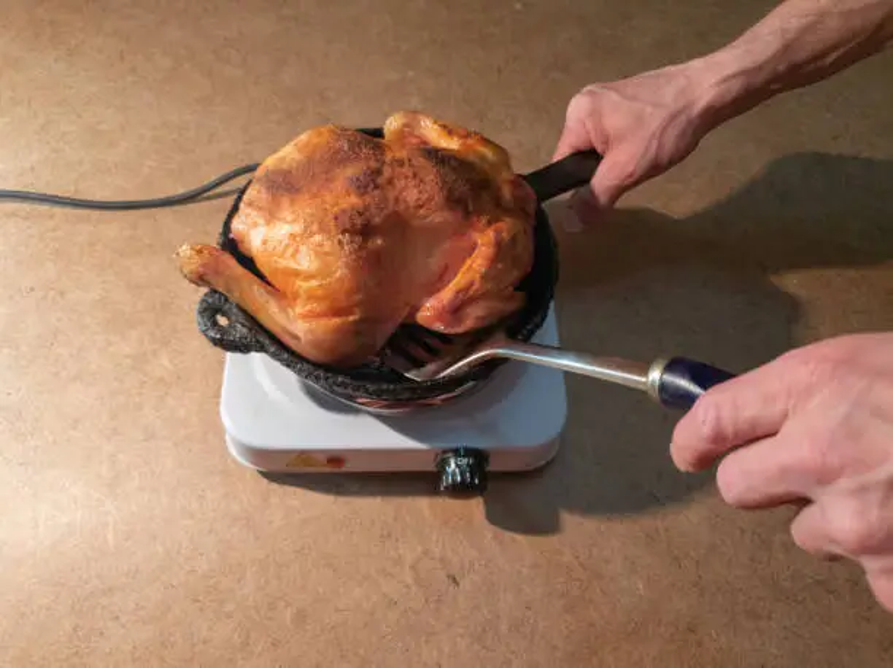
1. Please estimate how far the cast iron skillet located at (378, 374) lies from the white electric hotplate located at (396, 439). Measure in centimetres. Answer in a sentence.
The white electric hotplate located at (396, 439) lies at a distance from the cast iron skillet located at (378, 374) of about 6.9 cm.
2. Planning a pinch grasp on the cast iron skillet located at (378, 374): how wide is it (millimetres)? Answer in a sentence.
In reality, the cast iron skillet located at (378, 374) is 229 mm wide.
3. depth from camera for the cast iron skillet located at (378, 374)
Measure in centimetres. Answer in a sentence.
In camera coordinates, the cast iron skillet located at (378, 374) has a depth of 84.2 cm.
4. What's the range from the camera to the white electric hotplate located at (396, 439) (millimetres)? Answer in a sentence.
The white electric hotplate located at (396, 439) appears at a camera distance of 890 mm.
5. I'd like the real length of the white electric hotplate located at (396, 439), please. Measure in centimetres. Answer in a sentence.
The overall length of the white electric hotplate located at (396, 439) works out to 24.6 cm.
